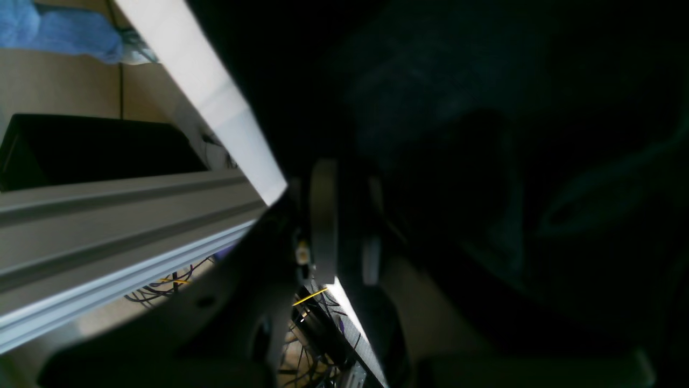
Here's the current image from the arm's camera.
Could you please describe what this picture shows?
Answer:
A dark gripper is held over a very dark, cloth-like surface with a pale edge, beside a grooved grey rail, with tangled cables and part of someone's blue-clad leg in the background.
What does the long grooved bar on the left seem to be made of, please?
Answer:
Metal, probably aluminium.
Of the two, the point at (41, 248) and the point at (122, 207), which one is farther back? Reply in plain English.
Answer:
Of the point at (41, 248) and the point at (122, 207), the more distant from the viewpoint is the point at (122, 207).
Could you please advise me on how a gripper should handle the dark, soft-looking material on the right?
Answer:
Pinch a raised fold gently and lift it slowly.
